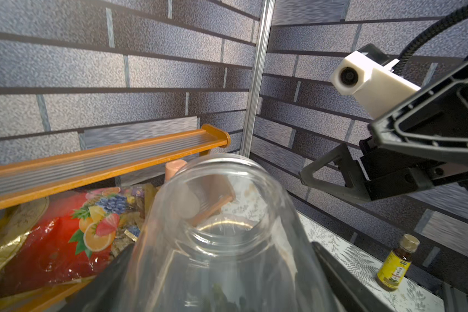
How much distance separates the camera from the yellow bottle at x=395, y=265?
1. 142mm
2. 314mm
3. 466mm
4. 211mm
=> 3.
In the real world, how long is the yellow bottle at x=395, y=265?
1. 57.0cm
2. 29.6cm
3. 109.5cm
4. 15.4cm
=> 4.
